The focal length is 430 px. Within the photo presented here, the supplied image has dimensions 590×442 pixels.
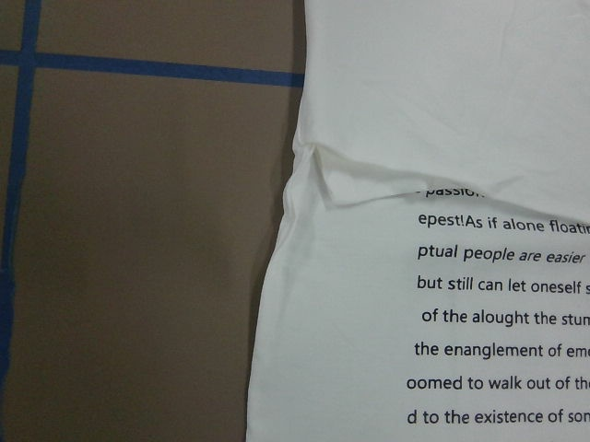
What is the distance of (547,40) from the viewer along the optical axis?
12.63 inches

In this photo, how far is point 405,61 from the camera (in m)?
0.31

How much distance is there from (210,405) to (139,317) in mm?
71

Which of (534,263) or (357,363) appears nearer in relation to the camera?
(357,363)

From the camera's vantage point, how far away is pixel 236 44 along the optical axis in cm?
29.3

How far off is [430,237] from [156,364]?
19.8 centimetres

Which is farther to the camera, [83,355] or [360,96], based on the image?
[360,96]

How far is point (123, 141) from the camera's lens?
0.28 m

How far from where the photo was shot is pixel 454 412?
0.29 m

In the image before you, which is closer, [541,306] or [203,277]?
[203,277]

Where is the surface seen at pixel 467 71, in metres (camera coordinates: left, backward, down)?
(-0.125, -0.310, -0.110)

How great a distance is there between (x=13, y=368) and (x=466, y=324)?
0.29 metres

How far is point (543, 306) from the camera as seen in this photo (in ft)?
1.00

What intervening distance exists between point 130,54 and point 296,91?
112 mm

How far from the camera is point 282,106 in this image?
294 mm

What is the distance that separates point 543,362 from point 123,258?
0.970 ft

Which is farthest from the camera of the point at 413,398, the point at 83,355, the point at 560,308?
the point at 560,308

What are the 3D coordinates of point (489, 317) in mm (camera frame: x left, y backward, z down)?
(-135, -300, 66)

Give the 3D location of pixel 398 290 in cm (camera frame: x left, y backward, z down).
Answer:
(-7.0, -29.2, 4.6)

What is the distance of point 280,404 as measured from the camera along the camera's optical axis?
274 mm

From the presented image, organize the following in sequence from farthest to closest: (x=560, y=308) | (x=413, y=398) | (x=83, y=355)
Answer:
(x=560, y=308) > (x=413, y=398) > (x=83, y=355)

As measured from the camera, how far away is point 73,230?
0.27 meters

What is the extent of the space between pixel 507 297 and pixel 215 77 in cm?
25.4
